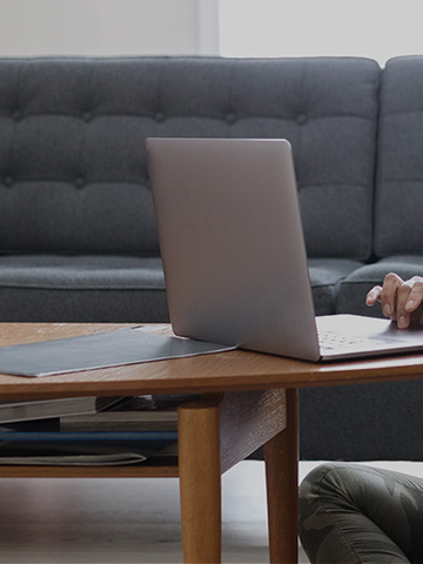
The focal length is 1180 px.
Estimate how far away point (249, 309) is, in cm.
127.6
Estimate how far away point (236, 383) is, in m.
1.159
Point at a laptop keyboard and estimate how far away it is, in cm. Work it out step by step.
Pixel: (350, 341)
Edges: (319, 341), (397, 340)
Apparent span = sqrt((397 - 319)^2 + (341 - 340)^2) = 78 px
Physical span ≈ 8.5 cm
Distance from the camera = focal length * physical span / apparent span = 1180 * 8.5 / 78 = 128.6 cm
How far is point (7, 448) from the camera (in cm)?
129.4
